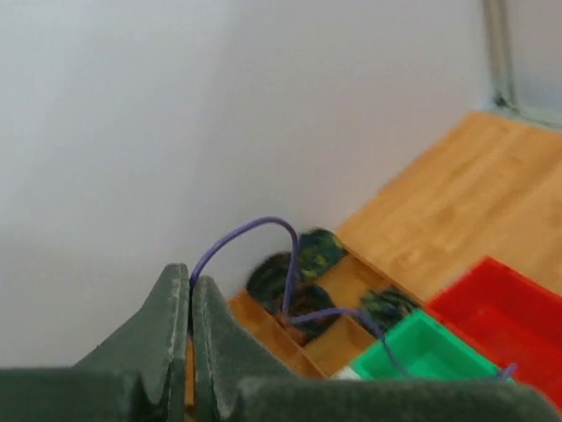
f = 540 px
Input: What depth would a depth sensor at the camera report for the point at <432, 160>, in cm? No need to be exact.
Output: 107
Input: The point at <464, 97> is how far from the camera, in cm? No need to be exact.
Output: 110
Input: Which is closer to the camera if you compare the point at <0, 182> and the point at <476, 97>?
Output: point at <0, 182>
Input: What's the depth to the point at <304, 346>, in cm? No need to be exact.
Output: 81
